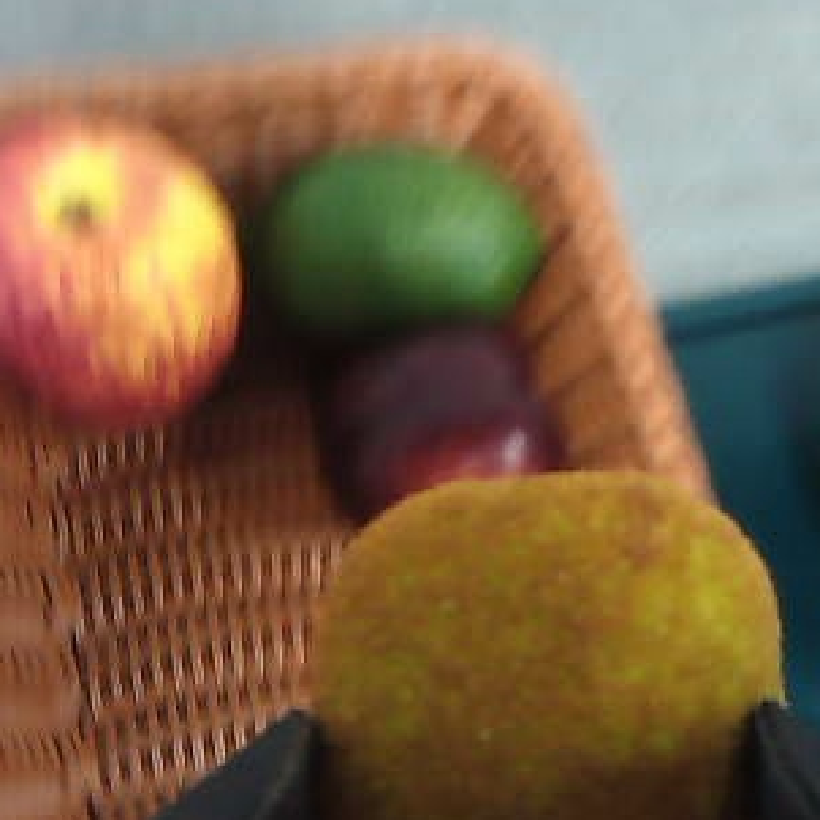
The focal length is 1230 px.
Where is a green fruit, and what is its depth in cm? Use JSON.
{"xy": [395, 237], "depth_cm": 32.4}
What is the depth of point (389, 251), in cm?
32.4
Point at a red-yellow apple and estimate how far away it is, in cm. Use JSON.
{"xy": [85, 267], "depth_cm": 28.9}
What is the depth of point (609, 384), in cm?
32.7
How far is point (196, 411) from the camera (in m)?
0.350
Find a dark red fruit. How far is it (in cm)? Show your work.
Pixel: (435, 416)
Edge pixels: (331, 442), (530, 389)
Size in the image = sqrt((530 - 331)**2 + (442 - 389)**2) = 206 px
Physical size ~ 5.4 cm
Distance from the camera = focal length * physical size / size in the image = 1230 * 5.4 / 206 = 32.2 cm
